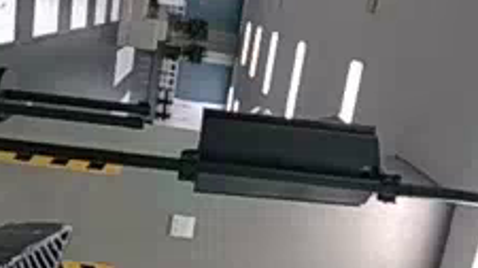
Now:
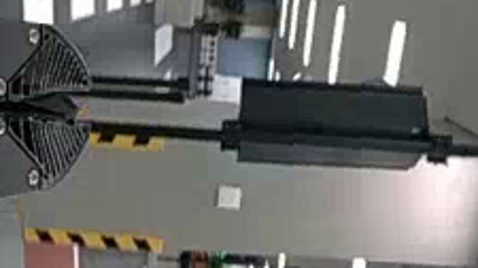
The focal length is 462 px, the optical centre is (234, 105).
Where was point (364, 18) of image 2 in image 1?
[324, 55]
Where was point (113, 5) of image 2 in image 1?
[77, 23]
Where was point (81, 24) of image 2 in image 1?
[43, 40]
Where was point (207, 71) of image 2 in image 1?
[166, 94]
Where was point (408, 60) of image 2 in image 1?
[363, 98]
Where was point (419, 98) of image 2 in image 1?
[372, 139]
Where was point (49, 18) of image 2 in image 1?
[11, 31]
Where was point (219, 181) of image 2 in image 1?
[173, 211]
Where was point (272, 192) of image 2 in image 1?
[226, 222]
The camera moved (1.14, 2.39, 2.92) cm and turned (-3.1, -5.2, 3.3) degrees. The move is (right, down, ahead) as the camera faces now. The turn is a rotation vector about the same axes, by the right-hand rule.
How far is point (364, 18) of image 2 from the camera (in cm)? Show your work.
In image 1: (324, 55)
Lens distortion: small
With the camera's turn undone = (324, 55) rotated by (3.1, 5.2, -3.3) degrees = (365, 22)
Disparity in y = 22 - 18 = 4 px, too small to triangulate
Depth ~ 528.9 cm
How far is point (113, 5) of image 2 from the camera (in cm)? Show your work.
In image 1: (77, 23)
Lens distortion: small
With the camera's turn undone = (77, 23) rotated by (3.1, 5.2, -3.3) degrees = (116, 7)
Disparity in x = 116 - 113 = 3 px, too small to triangulate
Depth ~ 418.2 cm
